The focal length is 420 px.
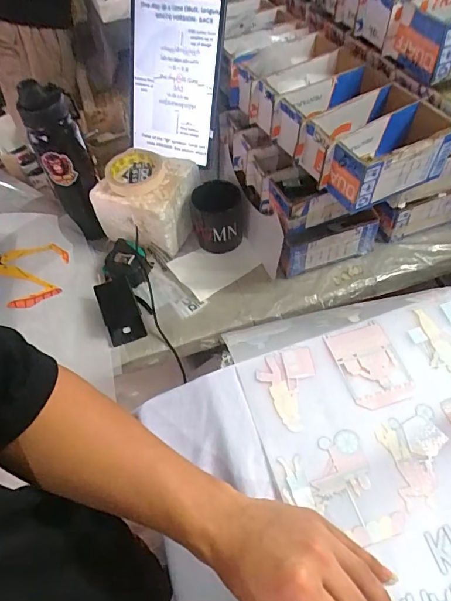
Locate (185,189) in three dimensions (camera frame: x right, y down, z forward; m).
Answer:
(-0.068, -0.190, 0.724)

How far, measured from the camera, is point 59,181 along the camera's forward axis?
0.689m

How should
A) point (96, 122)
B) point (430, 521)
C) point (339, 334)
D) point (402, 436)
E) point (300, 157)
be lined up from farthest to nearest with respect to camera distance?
point (96, 122) → point (300, 157) → point (339, 334) → point (402, 436) → point (430, 521)

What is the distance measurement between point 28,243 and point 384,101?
1.855 ft

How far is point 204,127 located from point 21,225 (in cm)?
33.7

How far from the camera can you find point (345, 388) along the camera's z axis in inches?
17.58

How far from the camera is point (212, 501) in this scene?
336mm

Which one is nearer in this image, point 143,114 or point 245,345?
point 245,345

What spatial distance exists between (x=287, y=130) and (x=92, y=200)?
340mm

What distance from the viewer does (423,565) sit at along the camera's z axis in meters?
0.351

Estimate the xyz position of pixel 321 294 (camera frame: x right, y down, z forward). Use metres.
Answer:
(0.153, -0.009, 0.678)

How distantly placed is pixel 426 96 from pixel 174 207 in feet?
1.283

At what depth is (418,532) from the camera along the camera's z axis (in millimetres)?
365

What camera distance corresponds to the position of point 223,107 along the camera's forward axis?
720 millimetres

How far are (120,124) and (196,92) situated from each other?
1.046 feet

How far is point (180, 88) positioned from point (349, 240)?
0.376 metres

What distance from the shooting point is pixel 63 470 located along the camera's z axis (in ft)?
1.052

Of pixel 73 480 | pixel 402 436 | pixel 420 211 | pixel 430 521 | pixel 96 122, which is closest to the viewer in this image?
pixel 73 480

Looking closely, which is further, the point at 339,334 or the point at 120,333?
the point at 120,333

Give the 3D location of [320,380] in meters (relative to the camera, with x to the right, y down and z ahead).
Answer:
(0.101, 0.085, 0.452)

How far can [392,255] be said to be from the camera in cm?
70.4

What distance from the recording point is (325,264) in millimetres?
702

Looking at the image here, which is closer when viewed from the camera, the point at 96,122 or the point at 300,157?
the point at 300,157
